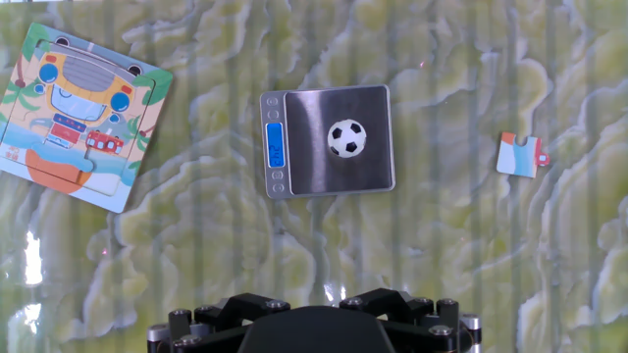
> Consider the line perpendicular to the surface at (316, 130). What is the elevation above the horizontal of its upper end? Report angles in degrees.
89
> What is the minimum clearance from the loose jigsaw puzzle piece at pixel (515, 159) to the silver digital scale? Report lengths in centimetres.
10.8
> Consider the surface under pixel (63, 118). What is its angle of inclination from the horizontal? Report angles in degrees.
0
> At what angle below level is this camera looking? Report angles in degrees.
89
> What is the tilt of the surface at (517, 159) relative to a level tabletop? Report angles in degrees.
0
